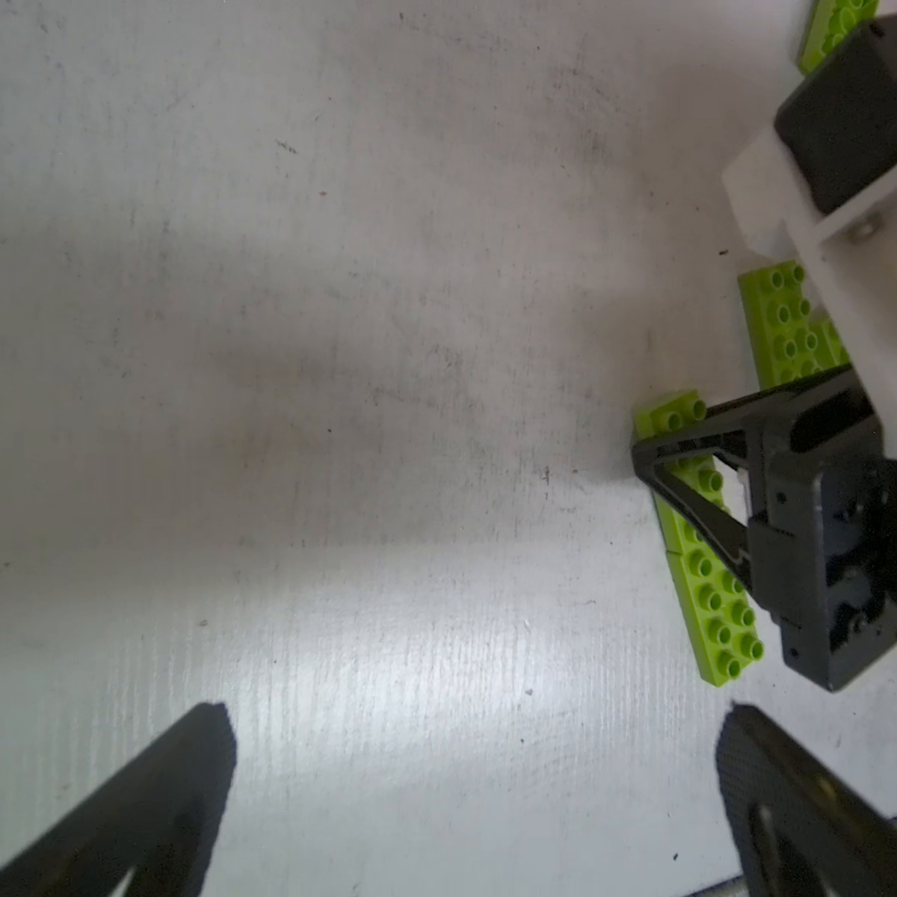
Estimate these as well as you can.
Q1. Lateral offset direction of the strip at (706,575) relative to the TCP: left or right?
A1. Right.

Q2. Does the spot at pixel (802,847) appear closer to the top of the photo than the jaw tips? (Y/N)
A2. N.

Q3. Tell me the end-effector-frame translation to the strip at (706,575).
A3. 10.4 centimetres to the right, then 6.2 centimetres down, then 11.4 centimetres forward.

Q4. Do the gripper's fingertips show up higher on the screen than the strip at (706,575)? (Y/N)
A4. N.

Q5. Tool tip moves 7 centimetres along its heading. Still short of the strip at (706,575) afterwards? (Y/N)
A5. Y.

